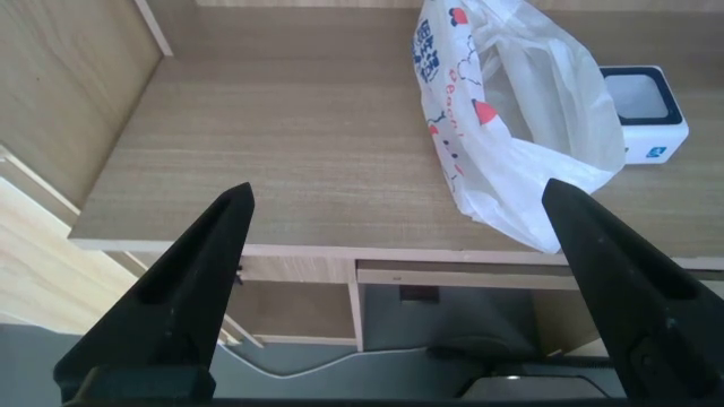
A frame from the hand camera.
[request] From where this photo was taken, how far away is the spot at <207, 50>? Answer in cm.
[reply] It's roughly 57.1 centimeters from the lens.
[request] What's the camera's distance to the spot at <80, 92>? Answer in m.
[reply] Roughly 0.430 meters from the viewpoint.
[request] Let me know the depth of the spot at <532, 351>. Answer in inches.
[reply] Around 38.4 inches.
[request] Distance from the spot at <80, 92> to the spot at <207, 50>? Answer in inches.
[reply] 7.8 inches or so.
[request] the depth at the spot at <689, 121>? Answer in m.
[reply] 0.490 meters.
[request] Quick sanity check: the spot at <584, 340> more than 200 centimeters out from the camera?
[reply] nope
